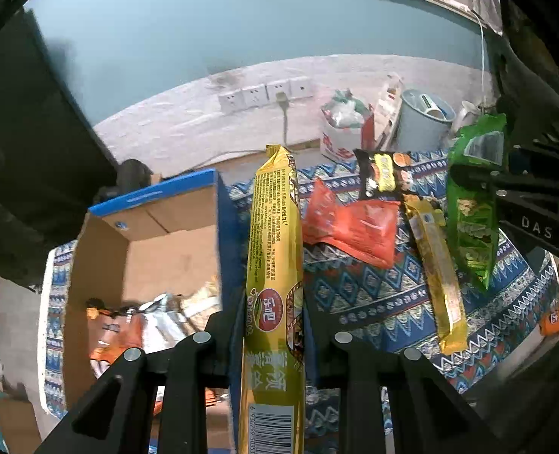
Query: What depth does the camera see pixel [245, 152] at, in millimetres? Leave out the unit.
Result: 939
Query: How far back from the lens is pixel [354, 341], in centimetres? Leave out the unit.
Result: 7.3
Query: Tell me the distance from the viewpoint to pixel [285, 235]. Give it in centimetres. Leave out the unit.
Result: 12.3
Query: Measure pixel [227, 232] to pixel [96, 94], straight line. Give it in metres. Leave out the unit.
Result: 0.791
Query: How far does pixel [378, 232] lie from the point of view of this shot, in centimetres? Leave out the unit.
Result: 29.1
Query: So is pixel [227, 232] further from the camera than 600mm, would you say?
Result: no
